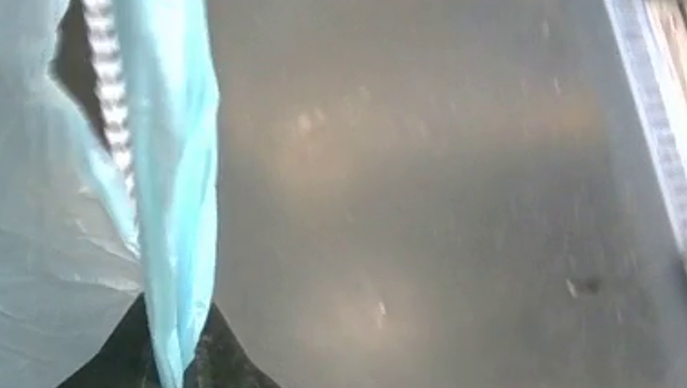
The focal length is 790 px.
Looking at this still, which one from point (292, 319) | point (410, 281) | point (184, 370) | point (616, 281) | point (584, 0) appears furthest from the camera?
point (584, 0)

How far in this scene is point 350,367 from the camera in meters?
0.376

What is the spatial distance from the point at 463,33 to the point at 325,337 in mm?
208

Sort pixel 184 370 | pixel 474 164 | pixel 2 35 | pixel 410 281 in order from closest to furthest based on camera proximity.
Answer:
pixel 184 370, pixel 2 35, pixel 410 281, pixel 474 164

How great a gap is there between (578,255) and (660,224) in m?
0.081

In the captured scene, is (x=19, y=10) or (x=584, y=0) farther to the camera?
(x=584, y=0)

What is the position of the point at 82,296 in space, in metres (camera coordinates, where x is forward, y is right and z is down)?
(0.243, -0.084, 0.033)

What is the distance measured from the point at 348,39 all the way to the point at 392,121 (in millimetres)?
49

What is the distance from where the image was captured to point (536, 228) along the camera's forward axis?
0.472m

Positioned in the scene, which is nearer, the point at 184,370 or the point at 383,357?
the point at 184,370

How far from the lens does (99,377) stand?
93 mm

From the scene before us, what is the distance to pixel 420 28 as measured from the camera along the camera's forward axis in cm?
46.1

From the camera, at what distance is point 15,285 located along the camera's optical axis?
22.8 centimetres

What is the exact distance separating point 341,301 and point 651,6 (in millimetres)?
347

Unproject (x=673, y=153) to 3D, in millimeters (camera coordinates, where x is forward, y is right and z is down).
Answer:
(563, 209, -26)

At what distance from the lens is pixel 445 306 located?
41.9 centimetres

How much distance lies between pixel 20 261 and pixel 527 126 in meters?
0.336

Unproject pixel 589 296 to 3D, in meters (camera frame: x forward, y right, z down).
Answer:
(0.481, 0.136, 0.058)

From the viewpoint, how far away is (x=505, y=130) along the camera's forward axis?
0.479m

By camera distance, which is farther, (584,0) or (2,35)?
(584,0)

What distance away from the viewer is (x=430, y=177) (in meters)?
0.436

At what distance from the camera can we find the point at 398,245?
16.21 inches
